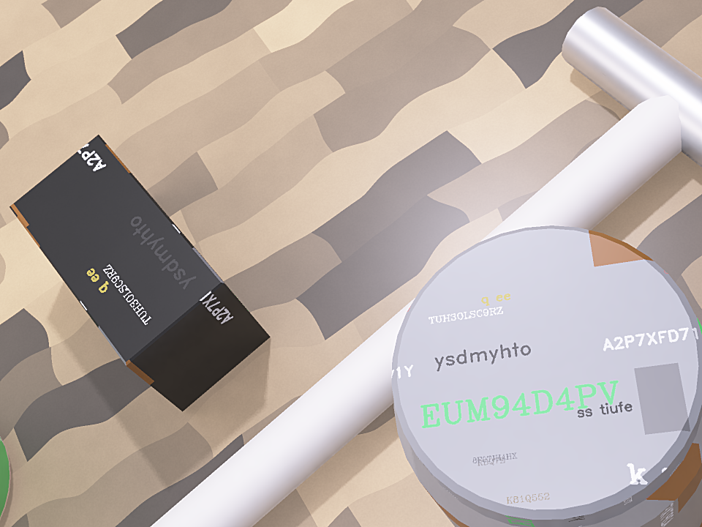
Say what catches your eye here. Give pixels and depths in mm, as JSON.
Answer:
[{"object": "jar", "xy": [553, 386], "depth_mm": 284}]

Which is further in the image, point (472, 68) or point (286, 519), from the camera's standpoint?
point (472, 68)

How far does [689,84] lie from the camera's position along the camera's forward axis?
1.415ft

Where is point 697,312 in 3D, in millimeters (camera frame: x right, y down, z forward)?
(130, 19, 418)

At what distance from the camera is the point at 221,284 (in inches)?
16.28

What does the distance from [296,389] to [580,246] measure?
18.0cm

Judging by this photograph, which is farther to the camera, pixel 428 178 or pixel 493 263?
pixel 428 178

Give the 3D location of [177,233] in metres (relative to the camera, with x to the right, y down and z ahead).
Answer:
(-0.067, -0.011, 0.428)

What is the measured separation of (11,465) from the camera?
0.47 metres

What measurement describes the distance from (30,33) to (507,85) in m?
0.25

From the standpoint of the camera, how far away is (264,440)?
0.41 m

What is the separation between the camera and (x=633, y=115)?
435mm

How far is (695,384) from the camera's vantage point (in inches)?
10.80

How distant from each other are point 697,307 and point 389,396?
0.12 meters

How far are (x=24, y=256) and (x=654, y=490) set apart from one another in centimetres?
33.2

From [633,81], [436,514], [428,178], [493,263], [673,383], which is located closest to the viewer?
[673,383]

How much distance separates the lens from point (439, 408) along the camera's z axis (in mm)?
289

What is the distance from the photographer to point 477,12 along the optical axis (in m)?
0.51
